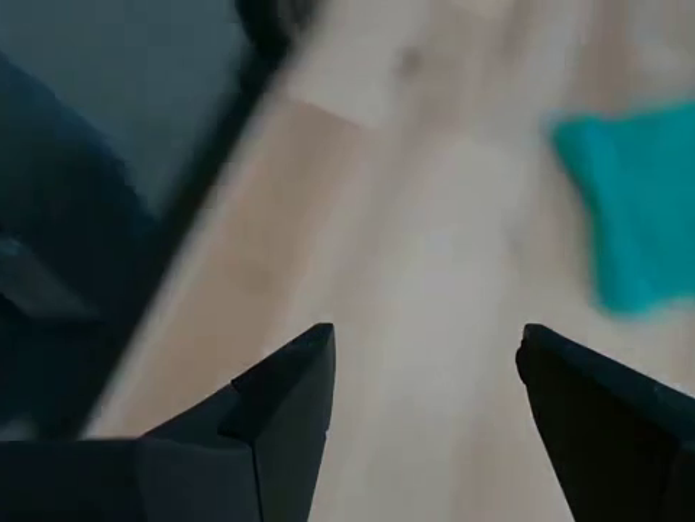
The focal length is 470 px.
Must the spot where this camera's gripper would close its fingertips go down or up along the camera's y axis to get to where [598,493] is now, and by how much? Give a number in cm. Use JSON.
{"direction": "down", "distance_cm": 1.9}

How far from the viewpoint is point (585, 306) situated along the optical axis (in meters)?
0.205

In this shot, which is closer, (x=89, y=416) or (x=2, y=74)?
(x=89, y=416)

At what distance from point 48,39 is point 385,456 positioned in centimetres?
26.9

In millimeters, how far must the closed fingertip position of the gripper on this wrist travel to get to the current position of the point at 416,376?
96

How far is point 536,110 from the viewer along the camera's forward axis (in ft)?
0.784

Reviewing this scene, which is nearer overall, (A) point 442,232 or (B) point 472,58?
(A) point 442,232

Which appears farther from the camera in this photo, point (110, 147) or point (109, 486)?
point (110, 147)

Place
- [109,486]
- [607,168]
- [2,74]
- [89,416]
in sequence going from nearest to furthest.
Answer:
[109,486]
[89,416]
[607,168]
[2,74]

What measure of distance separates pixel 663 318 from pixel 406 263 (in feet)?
0.395

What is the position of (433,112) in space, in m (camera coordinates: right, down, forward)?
(0.045, -0.077, 0.240)

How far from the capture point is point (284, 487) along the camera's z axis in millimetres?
73

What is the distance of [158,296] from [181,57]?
5.09 inches

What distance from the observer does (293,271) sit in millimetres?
214

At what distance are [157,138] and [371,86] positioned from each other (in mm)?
110

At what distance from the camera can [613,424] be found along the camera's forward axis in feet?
0.221

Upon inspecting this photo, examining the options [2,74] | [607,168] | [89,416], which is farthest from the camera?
[2,74]

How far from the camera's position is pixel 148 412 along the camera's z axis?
0.197 meters

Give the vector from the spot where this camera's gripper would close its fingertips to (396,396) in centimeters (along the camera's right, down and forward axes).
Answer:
(0.0, 3.8, 8.8)

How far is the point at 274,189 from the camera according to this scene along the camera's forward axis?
228 millimetres

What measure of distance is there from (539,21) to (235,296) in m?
0.225

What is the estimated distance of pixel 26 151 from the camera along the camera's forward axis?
0.779 feet

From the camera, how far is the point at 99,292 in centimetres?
21.4

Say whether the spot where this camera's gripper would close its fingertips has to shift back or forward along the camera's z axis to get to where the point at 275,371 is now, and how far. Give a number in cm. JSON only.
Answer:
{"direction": "back", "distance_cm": 2.7}

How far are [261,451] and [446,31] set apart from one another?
0.840 feet

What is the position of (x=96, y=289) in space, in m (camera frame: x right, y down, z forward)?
(-0.109, 0.012, 0.214)

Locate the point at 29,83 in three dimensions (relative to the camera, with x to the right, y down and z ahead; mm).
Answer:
(-160, -89, 250)
